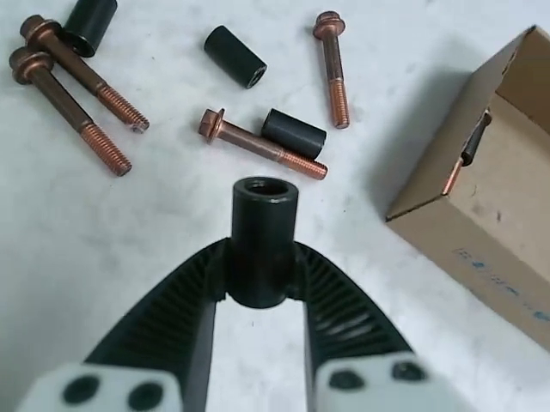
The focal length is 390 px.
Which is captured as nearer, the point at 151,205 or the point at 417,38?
the point at 151,205

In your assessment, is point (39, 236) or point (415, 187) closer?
point (39, 236)

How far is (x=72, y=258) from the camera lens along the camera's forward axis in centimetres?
17.2

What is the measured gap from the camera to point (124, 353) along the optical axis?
8.2cm

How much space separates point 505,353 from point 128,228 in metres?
0.206

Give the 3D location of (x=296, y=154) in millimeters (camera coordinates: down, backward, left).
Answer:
(-28, -209, -7)

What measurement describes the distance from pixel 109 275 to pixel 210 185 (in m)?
0.063

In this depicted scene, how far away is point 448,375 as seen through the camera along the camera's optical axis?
0.646 feet

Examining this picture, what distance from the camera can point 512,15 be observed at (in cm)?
31.8

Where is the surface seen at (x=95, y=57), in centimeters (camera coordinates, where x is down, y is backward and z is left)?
(-8.0, -20.8, 10.0)

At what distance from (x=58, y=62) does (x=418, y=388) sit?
0.696ft

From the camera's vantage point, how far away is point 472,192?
236 mm

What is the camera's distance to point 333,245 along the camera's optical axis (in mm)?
205

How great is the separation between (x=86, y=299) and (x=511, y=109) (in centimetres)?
28.4

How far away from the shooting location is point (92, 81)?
193mm

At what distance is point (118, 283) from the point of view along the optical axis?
0.569 ft

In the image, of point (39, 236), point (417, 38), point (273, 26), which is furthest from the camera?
point (417, 38)

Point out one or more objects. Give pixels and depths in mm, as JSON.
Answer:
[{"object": "black sleeve", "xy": [265, 214], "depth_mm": 111}]
